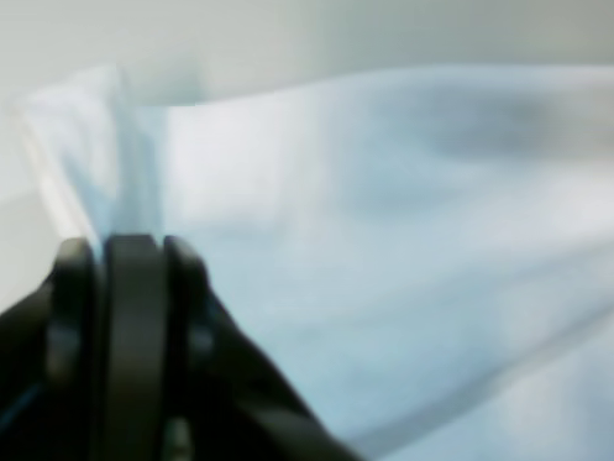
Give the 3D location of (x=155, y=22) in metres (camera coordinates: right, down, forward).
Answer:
(-0.041, -0.055, 0.183)

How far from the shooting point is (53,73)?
6.76 inches

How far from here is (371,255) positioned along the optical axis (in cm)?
17.4

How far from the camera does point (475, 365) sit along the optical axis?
0.174 metres

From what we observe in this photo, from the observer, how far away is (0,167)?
0.526 ft

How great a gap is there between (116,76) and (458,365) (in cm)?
11.2

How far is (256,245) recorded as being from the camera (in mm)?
165

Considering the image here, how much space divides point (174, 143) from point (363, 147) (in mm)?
47

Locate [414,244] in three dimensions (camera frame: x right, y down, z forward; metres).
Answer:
(0.025, 0.004, 0.179)

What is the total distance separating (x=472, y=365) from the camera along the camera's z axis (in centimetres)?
17.4

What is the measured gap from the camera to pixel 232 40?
0.187 m

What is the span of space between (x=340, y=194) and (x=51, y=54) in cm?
8.3

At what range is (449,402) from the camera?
0.560 ft

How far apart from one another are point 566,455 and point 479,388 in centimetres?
2.6

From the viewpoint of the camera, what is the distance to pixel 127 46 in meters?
0.179

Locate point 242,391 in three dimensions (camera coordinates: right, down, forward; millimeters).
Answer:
(-8, 20, 84)

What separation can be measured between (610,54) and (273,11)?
0.091 m

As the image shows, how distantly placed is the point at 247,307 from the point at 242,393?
0.079 metres
